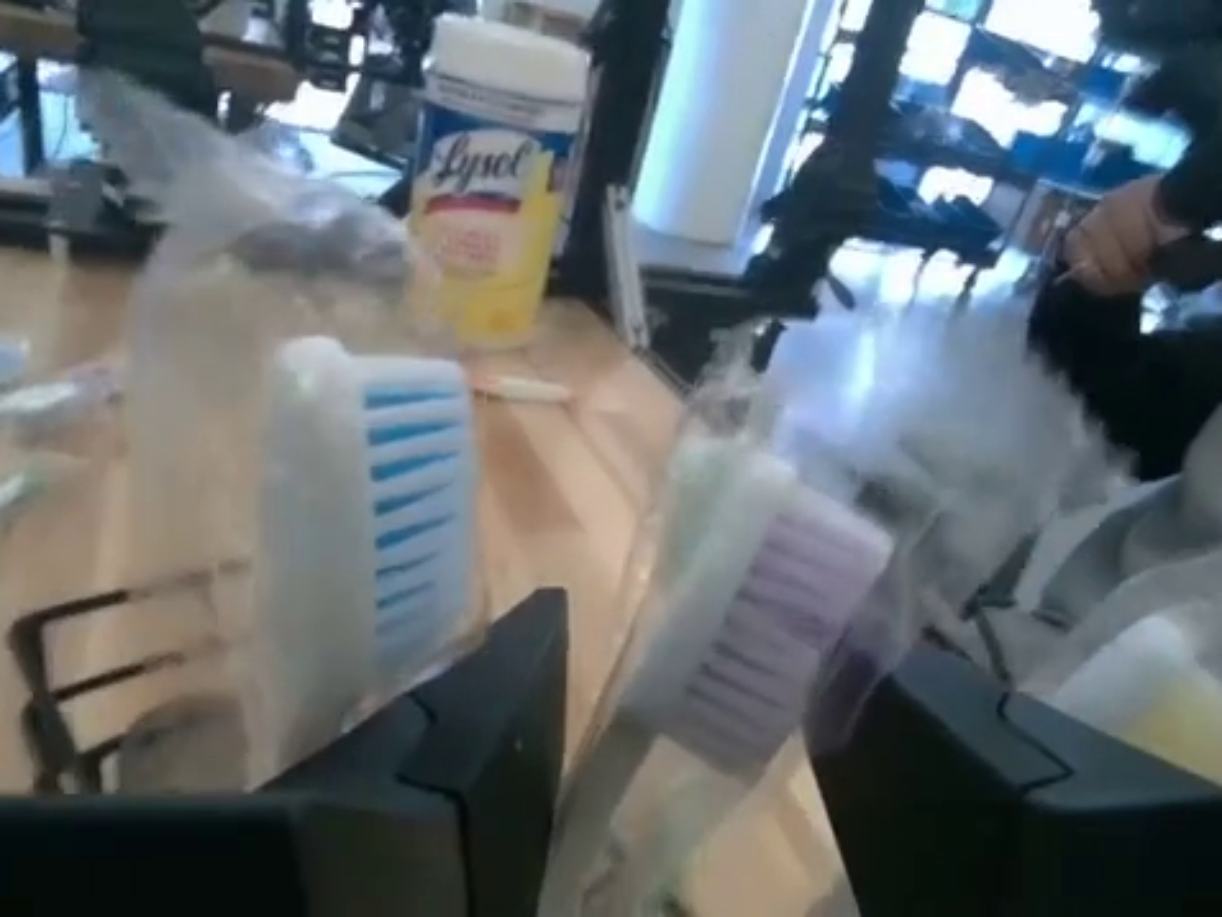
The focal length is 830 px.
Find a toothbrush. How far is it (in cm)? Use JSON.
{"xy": [757, 664], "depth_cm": 8.1}
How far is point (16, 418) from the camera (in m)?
0.40
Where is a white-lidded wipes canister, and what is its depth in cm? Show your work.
Location: (508, 75)
Edge pixels: (412, 169), (563, 201)
Size in pixels = sqrt((563 - 412)^2 + (201 - 169)^2) = 154 px
Real size: about 10.4 cm
Distance from the camera = focal length * real size / size in pixels = 830 * 10.4 / 154 = 56.1 cm
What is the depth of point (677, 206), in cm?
455.5
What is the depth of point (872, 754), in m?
0.08
